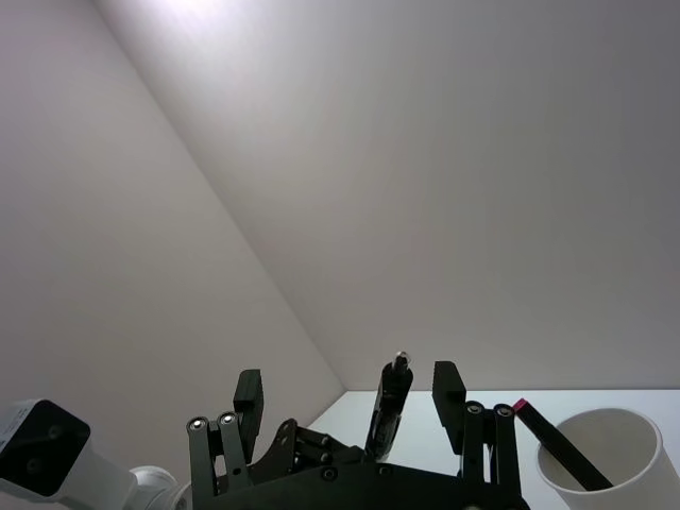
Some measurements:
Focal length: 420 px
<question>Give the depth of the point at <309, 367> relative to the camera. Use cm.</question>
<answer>About 97.8 cm from the camera.</answer>
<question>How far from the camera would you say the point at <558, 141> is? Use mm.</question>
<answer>Somewhere near 426 mm.</answer>
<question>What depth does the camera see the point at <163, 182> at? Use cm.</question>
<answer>Approximately 87.7 cm.</answer>
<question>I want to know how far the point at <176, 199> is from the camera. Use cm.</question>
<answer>I'd say 88.5 cm.</answer>
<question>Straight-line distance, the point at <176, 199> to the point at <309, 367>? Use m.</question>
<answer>The distance is about 0.479 m.</answer>
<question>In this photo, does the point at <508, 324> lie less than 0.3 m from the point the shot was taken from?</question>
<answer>no</answer>
